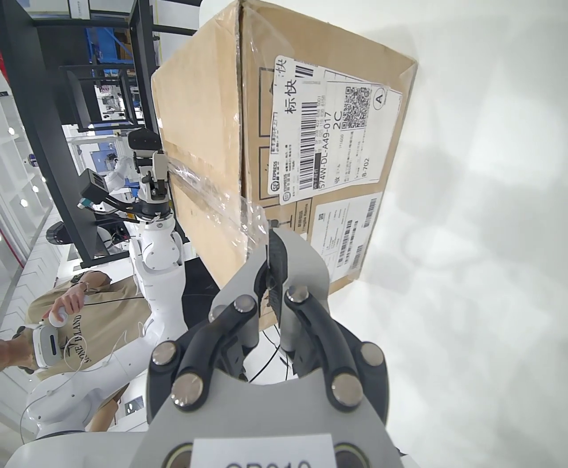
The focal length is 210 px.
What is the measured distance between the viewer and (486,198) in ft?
0.512

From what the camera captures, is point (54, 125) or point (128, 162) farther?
point (128, 162)

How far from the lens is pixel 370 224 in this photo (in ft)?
0.803

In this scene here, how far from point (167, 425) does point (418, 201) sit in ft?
0.759

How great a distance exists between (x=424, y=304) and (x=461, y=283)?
0.048 metres

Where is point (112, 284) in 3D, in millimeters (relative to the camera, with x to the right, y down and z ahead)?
(-699, 216, 868)

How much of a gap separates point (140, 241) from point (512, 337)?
22.95 inches

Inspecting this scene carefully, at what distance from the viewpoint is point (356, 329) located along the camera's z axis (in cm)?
32.6

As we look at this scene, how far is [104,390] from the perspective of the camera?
48.9 centimetres

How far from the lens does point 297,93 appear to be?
126 mm

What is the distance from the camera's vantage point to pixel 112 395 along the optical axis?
0.529m

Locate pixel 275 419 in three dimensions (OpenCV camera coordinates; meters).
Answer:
(-0.001, 0.046, 0.051)

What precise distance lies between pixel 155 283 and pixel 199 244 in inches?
11.10

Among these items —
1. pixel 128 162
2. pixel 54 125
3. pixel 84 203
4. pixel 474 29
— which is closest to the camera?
pixel 474 29

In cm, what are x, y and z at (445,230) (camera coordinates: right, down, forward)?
(14.8, -0.2, 18.7)

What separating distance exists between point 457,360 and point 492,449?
0.105 metres

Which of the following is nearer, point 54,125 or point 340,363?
point 340,363

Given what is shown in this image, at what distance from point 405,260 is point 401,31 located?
214 millimetres

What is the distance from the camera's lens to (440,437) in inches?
9.42

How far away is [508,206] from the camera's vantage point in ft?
0.480

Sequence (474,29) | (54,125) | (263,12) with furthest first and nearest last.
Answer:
1. (54,125)
2. (474,29)
3. (263,12)

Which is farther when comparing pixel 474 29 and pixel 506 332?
pixel 506 332

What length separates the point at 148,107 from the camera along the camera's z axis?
85.0cm
